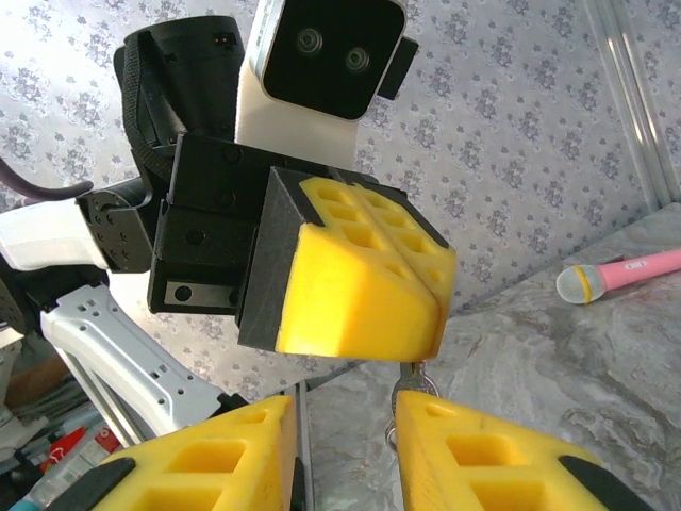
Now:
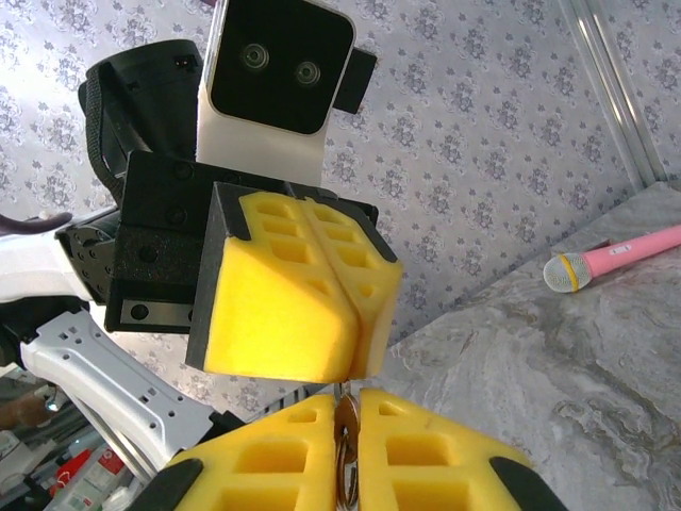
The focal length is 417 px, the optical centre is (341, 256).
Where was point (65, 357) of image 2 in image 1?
[82, 328]
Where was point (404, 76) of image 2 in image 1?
[430, 78]
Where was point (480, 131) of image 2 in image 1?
[501, 139]
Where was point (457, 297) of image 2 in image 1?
[464, 302]
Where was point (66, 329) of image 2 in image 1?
[85, 301]
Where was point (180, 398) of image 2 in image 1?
[190, 377]
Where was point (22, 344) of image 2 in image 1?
[43, 313]
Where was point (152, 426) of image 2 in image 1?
[161, 402]
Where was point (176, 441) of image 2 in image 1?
[182, 418]
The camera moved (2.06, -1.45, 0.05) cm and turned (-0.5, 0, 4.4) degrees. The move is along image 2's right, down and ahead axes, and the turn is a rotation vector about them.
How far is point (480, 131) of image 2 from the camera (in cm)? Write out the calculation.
Same point in image 1: (501, 139)
Lens distortion: small
Without the rotation = (501, 139) rotated by (0.5, 0, -4.4) degrees = (492, 123)
Parallax in x = 492 - 480 = 12 px
Pixels from centre = 492 - 341 = 151 px
Depth = (focal length * move right - pixels from centre * move ahead) / parallax = (417 * 2.06 - 151 * 0.05) / 12 = (859.02 - 7.55) / 12 = 851.47 / 12 = 71.0 cm
